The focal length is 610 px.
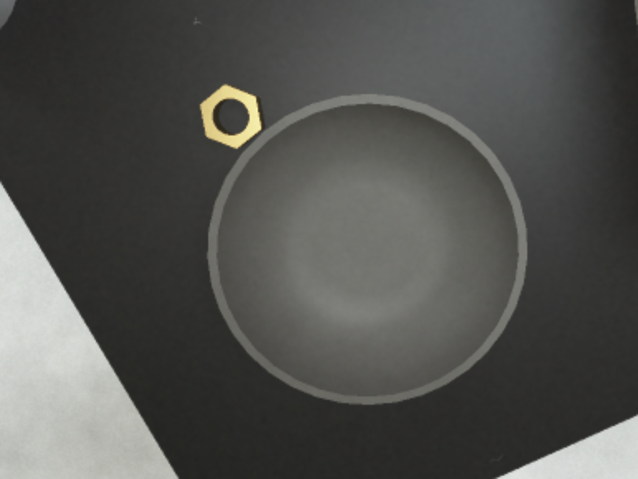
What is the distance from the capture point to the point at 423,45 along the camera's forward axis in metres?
0.215

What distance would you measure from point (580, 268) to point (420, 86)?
9.4 centimetres

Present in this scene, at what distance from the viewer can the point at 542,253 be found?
0.229m

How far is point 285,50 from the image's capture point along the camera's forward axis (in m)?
0.219

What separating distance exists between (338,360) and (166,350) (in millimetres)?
69

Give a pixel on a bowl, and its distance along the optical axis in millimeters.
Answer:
(367, 248), 229 millimeters

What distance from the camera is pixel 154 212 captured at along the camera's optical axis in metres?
0.236

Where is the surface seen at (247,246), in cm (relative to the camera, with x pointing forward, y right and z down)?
(22.1, -2.5, 0.3)

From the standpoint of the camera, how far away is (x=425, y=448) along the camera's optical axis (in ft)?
0.821

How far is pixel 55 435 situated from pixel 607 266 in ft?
0.746

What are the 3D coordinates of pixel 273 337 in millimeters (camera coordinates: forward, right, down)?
(223, -15, 35)

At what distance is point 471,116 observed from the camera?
0.220 meters

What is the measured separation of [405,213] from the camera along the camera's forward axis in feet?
0.739

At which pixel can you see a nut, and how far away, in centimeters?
(214,119), 21.9 centimeters

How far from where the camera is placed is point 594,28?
20.9 cm
